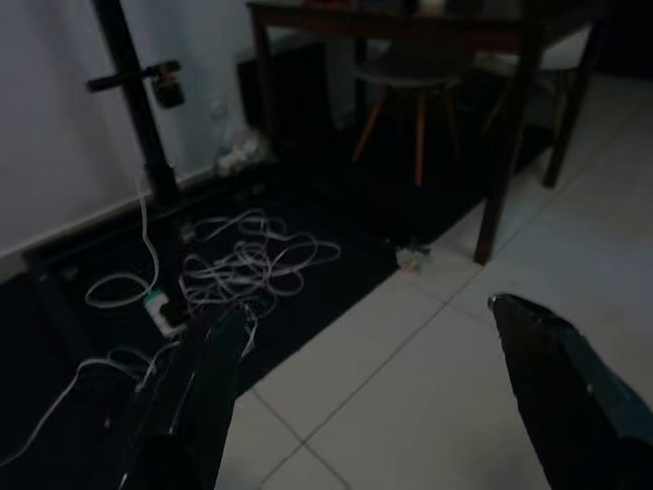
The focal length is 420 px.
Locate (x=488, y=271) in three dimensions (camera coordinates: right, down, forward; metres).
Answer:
(0.469, 0.068, 1.227)

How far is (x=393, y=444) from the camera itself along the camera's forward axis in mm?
856

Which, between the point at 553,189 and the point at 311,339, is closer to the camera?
the point at 311,339

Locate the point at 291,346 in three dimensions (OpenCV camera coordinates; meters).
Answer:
(-0.098, 0.249, 1.049)

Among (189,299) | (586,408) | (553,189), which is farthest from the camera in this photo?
(553,189)

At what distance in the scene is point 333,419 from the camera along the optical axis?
90.6cm

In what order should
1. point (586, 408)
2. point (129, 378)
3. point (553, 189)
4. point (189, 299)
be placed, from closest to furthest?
point (586, 408), point (129, 378), point (189, 299), point (553, 189)

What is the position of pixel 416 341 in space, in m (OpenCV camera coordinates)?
(0.218, 0.235, 1.046)

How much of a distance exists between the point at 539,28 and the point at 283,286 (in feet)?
2.915

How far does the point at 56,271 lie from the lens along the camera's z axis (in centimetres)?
118.7

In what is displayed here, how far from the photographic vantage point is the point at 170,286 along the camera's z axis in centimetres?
120.4

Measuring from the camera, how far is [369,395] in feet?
3.092

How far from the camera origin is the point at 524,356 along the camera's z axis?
0.092 m

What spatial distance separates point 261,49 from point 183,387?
152.5 centimetres

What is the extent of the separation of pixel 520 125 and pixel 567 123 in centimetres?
57.2

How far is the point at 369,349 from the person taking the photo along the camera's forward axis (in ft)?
3.405

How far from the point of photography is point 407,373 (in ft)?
3.217

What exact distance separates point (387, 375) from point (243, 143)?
100.7cm

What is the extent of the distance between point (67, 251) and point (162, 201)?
12.09 inches

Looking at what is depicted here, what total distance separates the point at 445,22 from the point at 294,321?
834 mm

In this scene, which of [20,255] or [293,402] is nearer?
[293,402]

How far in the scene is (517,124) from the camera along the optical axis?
97.9cm
